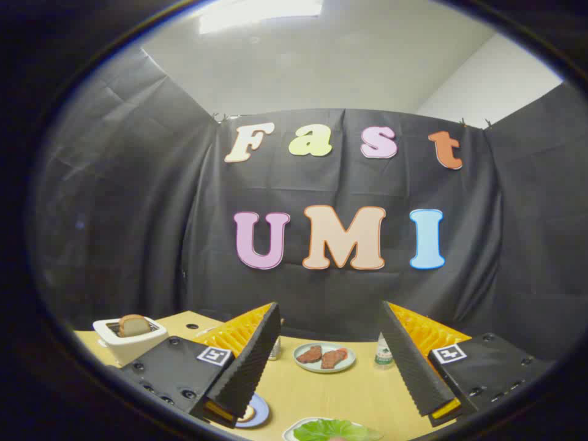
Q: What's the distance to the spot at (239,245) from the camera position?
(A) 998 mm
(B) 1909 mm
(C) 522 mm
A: A
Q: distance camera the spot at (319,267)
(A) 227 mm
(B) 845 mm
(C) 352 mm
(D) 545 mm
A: B
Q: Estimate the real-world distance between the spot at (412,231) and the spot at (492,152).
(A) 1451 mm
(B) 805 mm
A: B
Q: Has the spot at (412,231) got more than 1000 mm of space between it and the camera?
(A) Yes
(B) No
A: B
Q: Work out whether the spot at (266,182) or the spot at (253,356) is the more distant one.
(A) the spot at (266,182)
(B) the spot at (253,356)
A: A
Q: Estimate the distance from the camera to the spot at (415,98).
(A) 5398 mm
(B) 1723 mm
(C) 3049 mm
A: B
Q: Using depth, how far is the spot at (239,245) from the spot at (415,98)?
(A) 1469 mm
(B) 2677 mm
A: B
